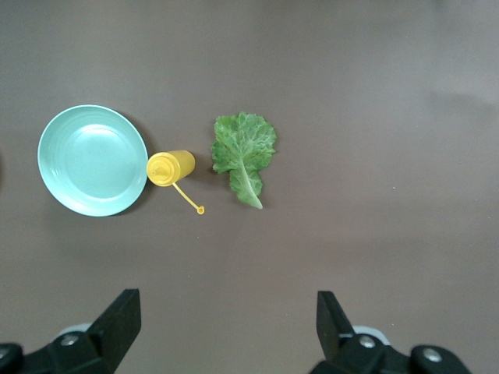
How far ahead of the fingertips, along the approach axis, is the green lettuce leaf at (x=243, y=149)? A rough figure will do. 0.38 meters.
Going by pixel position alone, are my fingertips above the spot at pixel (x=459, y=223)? No.
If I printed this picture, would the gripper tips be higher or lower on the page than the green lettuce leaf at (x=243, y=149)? Lower.
